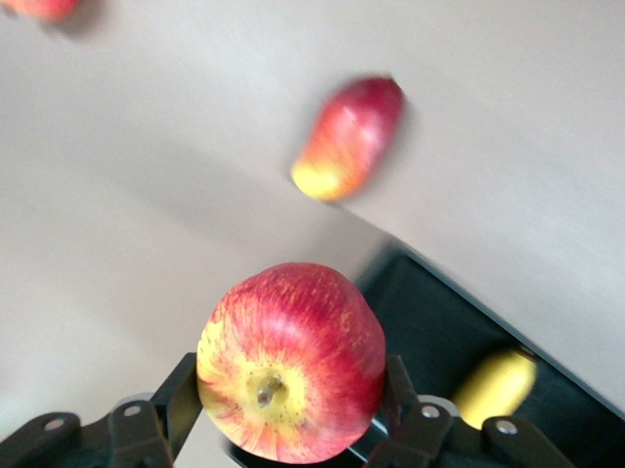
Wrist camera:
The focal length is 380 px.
Q: I'd like the distance from the camera to the tray at pixel (439, 332). I need it in cm.
A: 38.4 cm.
Q: Measured from the camera, is the point at (36, 337) farther than the point at (176, 117)?
A: Yep.
Q: camera distance: the point at (52, 140) less than the point at (342, 394)?
A: Nope.
Q: Quick one: depth of the point at (58, 78)? I need it in cm.
A: 39.9 cm.
